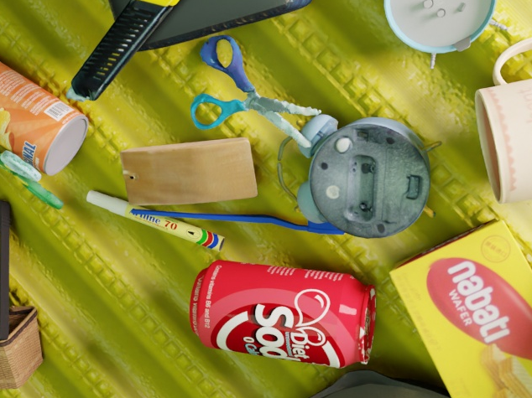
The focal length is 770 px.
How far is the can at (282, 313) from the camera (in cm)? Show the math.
Edge pixels: (189, 301), (374, 325)
Actual span across the view ≈ 15.3 cm
Apparent span = sqrt((374 - 189)^2 + (325 - 301)^2) = 187 px
Distance from the camera = focal length * actual span / apparent span = 770 * 15.3 / 187 = 63.0 cm
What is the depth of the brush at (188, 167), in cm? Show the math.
Edge pixels: (124, 180), (254, 168)
Actual span across the view ≈ 11.1 cm
Apparent span = sqrt((254 - 124)^2 + (180 - 168)^2) = 131 px
Distance from the camera = focal length * actual span / apparent span = 770 * 11.1 / 131 = 65.2 cm
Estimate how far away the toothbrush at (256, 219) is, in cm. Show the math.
Edge pixels: (133, 208), (343, 231)
Actual span across the view ≈ 18.0 cm
Apparent span = sqrt((343 - 133)^2 + (231 - 208)^2) = 211 px
Distance from the camera = focal length * actual span / apparent span = 770 * 18.0 / 211 = 65.7 cm
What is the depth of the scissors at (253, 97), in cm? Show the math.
Edge pixels: (191, 117), (312, 143)
Actual span across the view ≈ 9.7 cm
Apparent span = sqrt((312 - 191)^2 + (143 - 117)^2) = 124 px
Distance from the camera = focal length * actual span / apparent span = 770 * 9.7 / 124 = 60.2 cm
